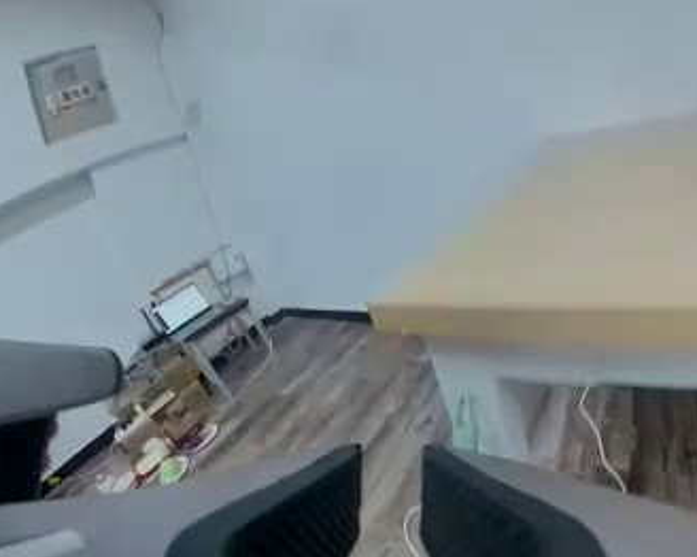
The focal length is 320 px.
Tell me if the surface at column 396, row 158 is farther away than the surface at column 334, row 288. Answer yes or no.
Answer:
No.
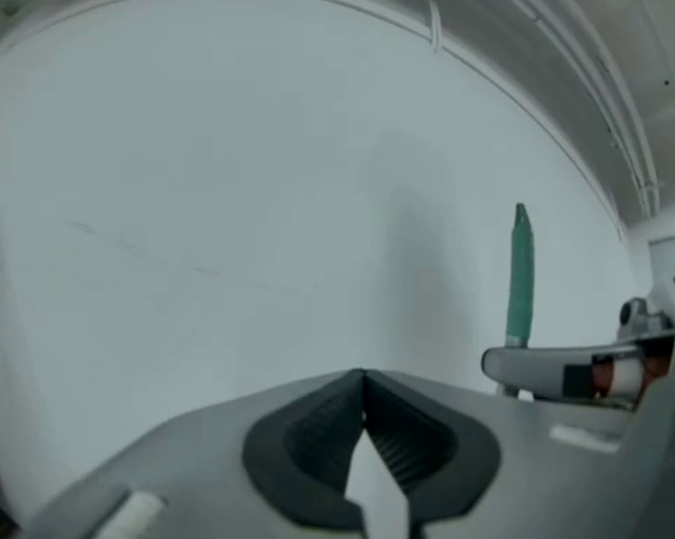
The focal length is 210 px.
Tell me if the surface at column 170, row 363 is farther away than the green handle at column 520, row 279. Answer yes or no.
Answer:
Yes.
